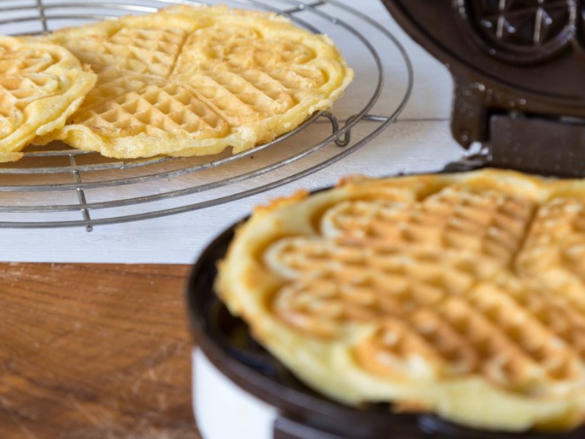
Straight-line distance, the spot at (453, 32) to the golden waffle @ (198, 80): 20.5 cm.
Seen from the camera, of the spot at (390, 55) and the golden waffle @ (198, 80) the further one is the spot at (390, 55).
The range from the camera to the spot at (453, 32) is 42.3 cm.
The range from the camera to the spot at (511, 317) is 36.5 cm.
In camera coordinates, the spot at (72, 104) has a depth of 55.2 cm.
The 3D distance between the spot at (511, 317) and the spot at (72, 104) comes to 26.3 cm.
